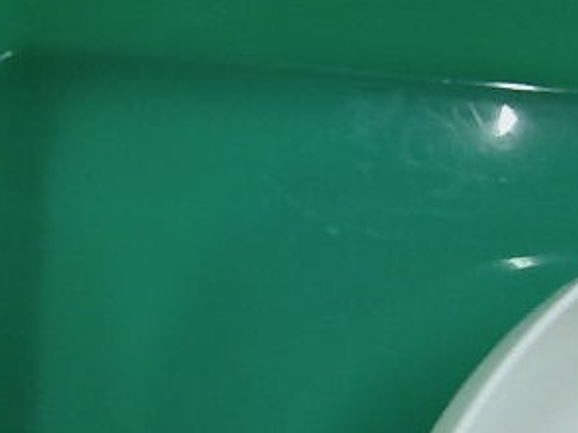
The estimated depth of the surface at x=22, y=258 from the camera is 17.4 cm.
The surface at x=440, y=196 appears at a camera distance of 19.6 cm.
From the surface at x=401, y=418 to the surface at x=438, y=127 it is 6.3 cm.
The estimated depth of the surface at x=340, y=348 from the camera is 18.6 cm.
